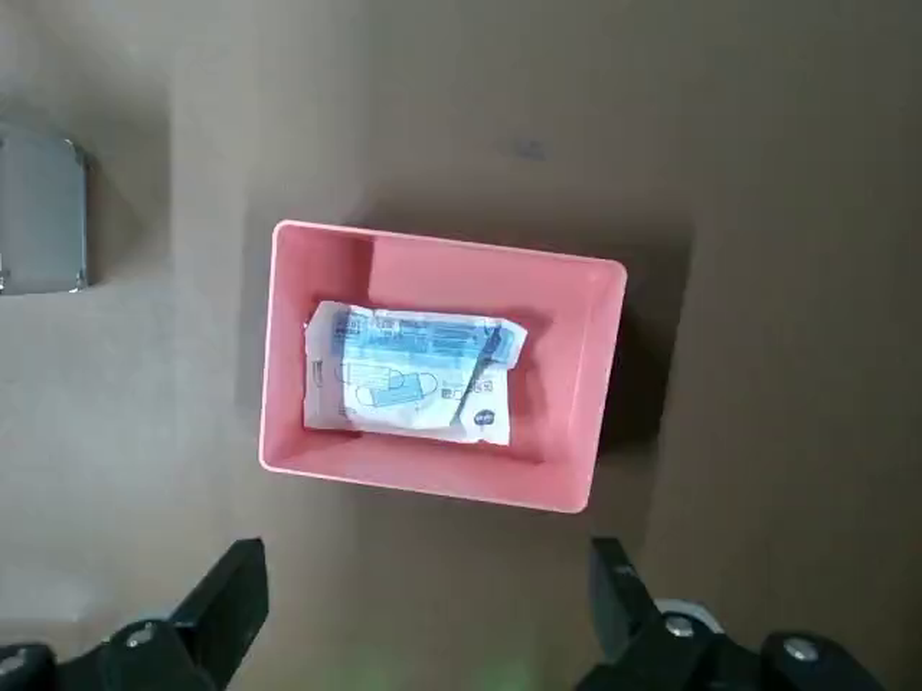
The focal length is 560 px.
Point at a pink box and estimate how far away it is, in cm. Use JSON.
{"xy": [565, 298], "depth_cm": 60.1}
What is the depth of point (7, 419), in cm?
66.2
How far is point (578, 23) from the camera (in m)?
0.559
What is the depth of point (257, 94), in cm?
58.8
